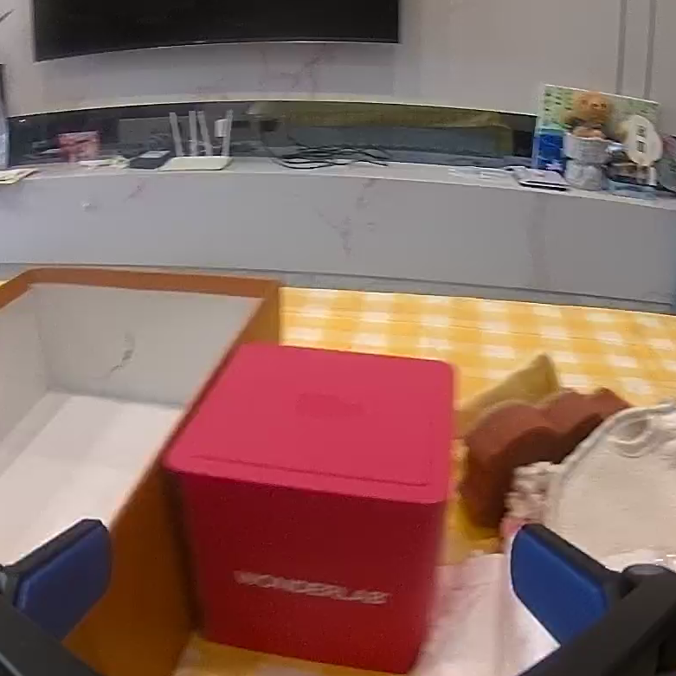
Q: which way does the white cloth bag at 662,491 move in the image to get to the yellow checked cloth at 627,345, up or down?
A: up
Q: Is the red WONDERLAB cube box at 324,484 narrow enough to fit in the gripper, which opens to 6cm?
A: No
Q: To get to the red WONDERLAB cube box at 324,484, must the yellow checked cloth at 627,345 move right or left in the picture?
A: left
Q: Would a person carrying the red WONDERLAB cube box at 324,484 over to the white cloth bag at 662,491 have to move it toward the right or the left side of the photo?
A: right
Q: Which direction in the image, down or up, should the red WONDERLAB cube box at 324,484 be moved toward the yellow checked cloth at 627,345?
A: up
